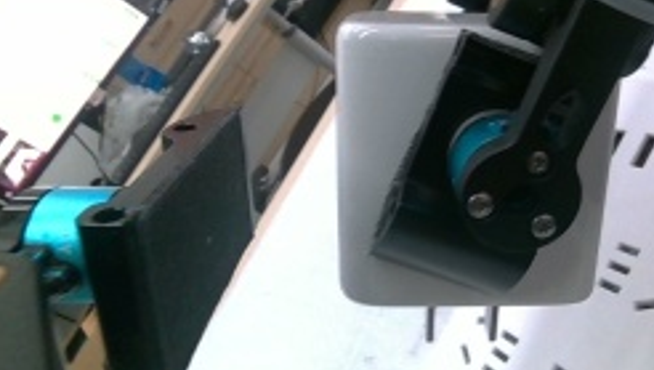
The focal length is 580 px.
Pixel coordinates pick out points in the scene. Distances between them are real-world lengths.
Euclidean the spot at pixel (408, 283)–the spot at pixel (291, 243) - 35.4 cm.
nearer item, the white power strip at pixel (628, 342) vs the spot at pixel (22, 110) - The white power strip at pixel (628, 342).
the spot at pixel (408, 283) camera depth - 8.9 cm.
